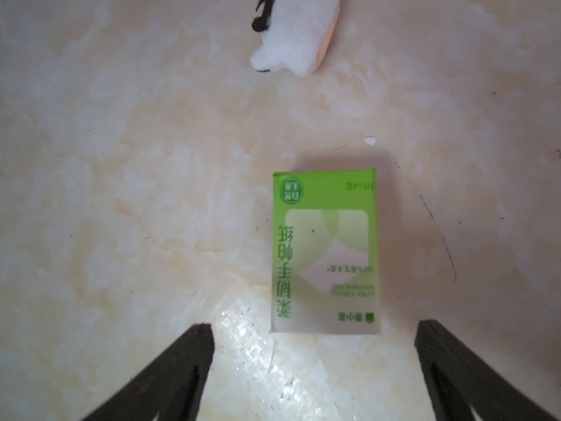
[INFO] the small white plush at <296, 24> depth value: 12.7 centimeters
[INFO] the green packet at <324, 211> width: 5.0 centimeters
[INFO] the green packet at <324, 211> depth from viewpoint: 11.3 centimeters
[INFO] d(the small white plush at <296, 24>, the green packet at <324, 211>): 9.6 centimeters
